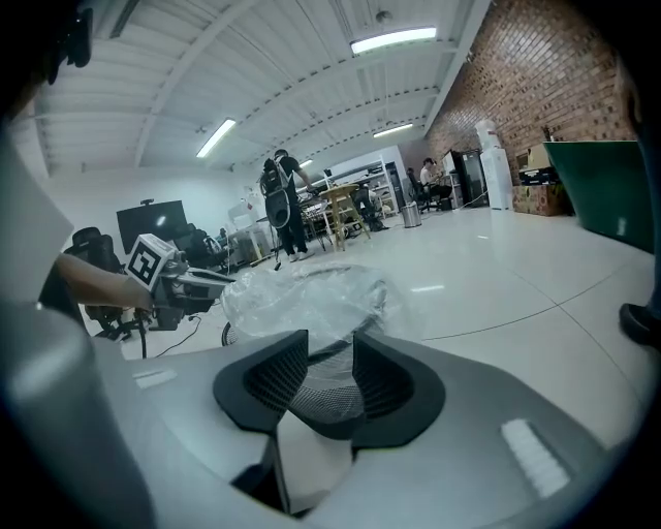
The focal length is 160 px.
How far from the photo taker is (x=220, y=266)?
9.450 feet

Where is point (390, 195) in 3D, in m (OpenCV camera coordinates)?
(1.935, -2.036, 4.575)

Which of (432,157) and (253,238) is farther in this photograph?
(432,157)

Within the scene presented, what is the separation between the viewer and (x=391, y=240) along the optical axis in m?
1.613

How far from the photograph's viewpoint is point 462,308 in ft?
1.326

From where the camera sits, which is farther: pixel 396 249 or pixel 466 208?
pixel 466 208

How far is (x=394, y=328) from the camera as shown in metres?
0.447

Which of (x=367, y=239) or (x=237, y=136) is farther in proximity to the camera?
(x=237, y=136)

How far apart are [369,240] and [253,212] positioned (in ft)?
10.500

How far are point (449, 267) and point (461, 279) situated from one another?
0.148 metres

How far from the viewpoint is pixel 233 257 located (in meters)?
3.596

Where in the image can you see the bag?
(301, 293)

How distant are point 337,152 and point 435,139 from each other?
10.317 feet

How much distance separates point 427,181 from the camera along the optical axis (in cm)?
298.5

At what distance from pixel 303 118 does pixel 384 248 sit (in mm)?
3669

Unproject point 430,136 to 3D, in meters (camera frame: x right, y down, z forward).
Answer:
(3.019, -3.709, 3.493)

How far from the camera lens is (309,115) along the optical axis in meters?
2.785

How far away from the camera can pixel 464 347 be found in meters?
0.282
